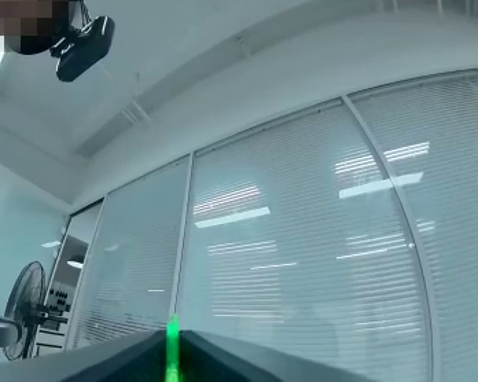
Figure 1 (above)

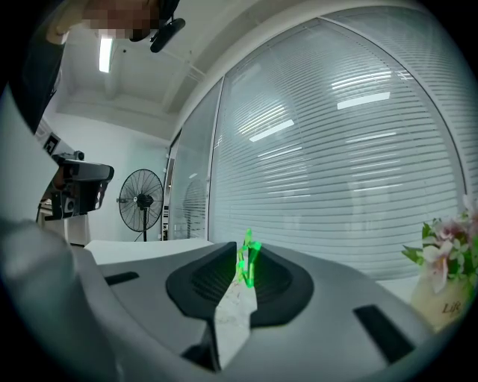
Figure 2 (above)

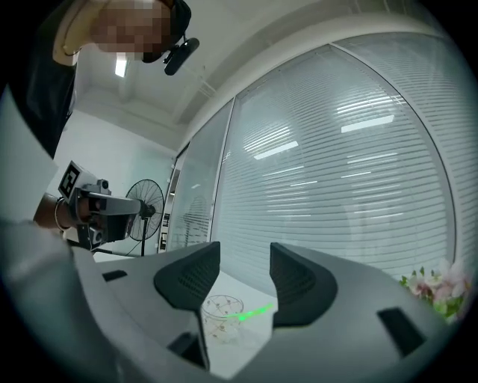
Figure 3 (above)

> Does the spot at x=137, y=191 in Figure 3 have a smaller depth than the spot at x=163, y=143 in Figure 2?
yes
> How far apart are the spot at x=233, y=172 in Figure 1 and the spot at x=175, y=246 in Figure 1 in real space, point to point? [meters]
0.57 m
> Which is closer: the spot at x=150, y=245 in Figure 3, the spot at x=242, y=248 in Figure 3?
the spot at x=242, y=248 in Figure 3
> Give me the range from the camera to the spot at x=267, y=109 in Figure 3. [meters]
0.65 m
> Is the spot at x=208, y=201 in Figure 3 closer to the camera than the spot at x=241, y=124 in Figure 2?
no
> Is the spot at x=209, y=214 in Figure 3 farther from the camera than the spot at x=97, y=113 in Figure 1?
no
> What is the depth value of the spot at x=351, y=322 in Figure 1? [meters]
0.66 m
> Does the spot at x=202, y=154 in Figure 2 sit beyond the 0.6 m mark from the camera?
yes
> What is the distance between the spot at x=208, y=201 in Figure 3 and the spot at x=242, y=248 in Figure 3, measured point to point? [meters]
0.44 m
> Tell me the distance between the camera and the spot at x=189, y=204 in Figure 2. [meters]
0.91 m
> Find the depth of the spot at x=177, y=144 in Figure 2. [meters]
2.04 m
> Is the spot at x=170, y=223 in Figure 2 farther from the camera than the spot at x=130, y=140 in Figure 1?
no
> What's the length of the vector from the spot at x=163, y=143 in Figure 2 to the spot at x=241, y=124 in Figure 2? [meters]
2.37 m
